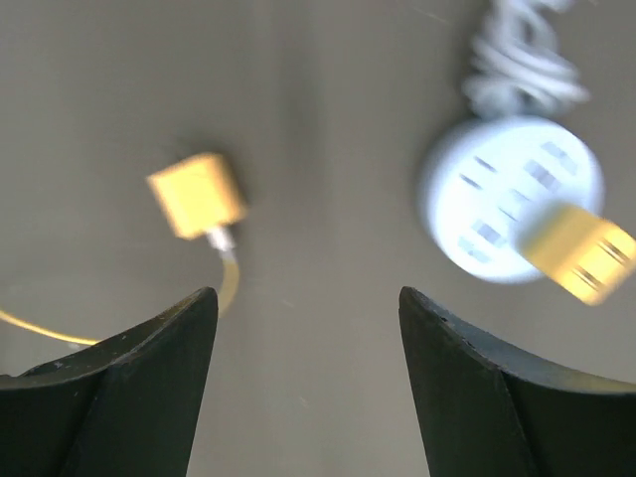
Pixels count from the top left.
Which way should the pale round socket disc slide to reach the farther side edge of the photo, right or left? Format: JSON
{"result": "left"}
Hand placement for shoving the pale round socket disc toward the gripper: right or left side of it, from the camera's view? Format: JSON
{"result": "right"}
